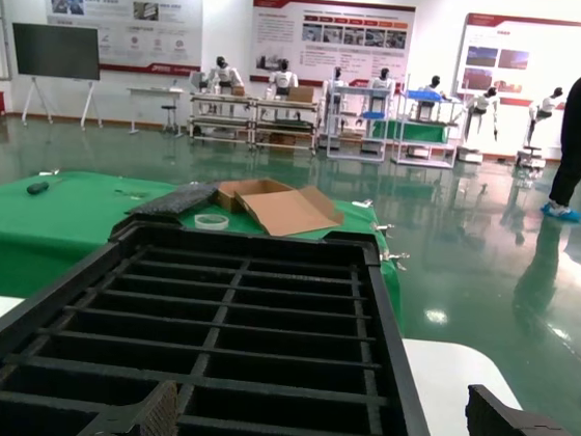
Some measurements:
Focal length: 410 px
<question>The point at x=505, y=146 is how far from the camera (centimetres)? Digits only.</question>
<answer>663.1</answer>
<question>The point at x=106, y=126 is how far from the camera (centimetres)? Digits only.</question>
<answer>694.9</answer>
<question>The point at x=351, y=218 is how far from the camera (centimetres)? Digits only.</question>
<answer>124.4</answer>
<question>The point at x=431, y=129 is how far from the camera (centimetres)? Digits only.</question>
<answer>612.6</answer>
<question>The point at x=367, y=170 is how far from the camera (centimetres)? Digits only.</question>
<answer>567.5</answer>
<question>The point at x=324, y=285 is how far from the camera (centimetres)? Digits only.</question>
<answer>48.0</answer>
